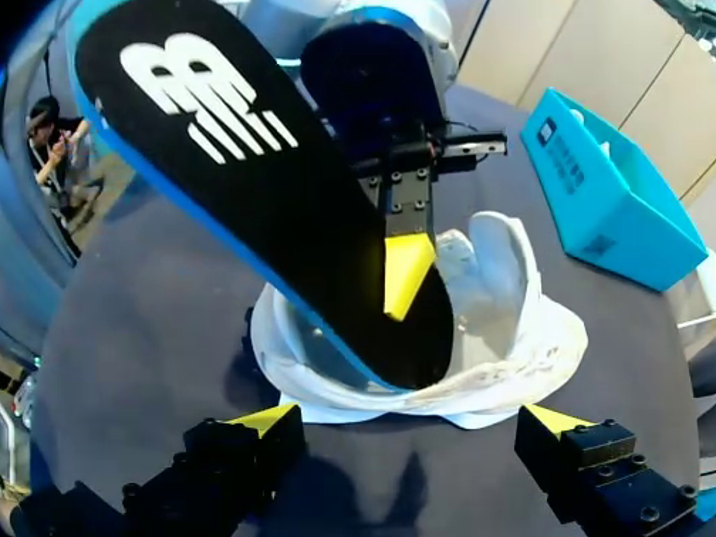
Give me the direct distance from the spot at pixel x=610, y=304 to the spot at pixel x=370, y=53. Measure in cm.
The straight-line distance between the spot at pixel x=610, y=304 and the spot at pixel x=370, y=53 is 43.2 cm.
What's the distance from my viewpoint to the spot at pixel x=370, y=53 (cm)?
In camera coordinates, the spot at pixel x=370, y=53 has a depth of 12.2 cm.
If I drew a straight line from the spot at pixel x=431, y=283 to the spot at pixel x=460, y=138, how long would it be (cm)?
The 3D distance between the spot at pixel x=431, y=283 and the spot at pixel x=460, y=138 comes to 8.6 cm.
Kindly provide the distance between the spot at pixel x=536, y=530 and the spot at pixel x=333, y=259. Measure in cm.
The 3D distance between the spot at pixel x=536, y=530 and the spot at pixel x=333, y=259 comes to 29.0 cm.
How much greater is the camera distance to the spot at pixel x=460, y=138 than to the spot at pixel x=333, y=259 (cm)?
With the spot at pixel x=333, y=259 set to zero depth, the spot at pixel x=460, y=138 sits at 5.0 cm.
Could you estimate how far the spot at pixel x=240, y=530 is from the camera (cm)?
The distance from the camera to the spot at pixel x=240, y=530 comes out to 14.8 cm.
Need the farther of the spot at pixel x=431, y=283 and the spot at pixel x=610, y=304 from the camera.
Comparing the spot at pixel x=610, y=304 and the spot at pixel x=431, y=283, the more distant object is the spot at pixel x=610, y=304.
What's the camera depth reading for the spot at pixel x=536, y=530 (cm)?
The camera is separated from the spot at pixel x=536, y=530 by 15.3 cm.
